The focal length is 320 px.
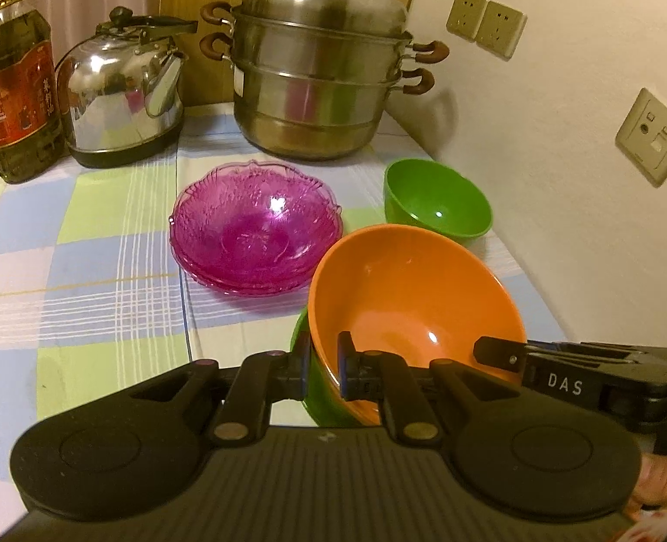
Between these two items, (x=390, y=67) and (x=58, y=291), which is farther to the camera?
(x=390, y=67)

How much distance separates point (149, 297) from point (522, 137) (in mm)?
547

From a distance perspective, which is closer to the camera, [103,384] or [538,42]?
[103,384]

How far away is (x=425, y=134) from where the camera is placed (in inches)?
23.96

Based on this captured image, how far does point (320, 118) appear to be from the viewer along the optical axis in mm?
429

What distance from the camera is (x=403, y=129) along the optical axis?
666mm

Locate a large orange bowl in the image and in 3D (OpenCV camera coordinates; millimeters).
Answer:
(415, 298), at (62, 21, 240)

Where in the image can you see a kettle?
(122, 86)

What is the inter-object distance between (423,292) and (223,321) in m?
0.19

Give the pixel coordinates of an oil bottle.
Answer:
(18, 90)

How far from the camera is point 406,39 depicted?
0.37 meters

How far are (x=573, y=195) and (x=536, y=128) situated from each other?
114mm

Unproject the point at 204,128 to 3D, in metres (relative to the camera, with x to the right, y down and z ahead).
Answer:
(-0.230, -0.254, 0.508)

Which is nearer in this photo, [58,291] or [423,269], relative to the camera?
[423,269]

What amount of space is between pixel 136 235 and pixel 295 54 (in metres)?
0.31

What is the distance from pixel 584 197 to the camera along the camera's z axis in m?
0.33

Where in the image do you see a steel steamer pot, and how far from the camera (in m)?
[322,68], 0.367 m

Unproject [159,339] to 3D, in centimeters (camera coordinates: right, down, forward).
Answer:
(-16.9, 6.8, 27.8)

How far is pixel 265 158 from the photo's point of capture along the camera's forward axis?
0.48 meters

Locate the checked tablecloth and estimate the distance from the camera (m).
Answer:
(96, 267), 0.304 m

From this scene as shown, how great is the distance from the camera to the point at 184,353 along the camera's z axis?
0.906 ft

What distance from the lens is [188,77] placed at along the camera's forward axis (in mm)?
499

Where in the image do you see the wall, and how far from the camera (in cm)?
[551,202], 38.2 cm
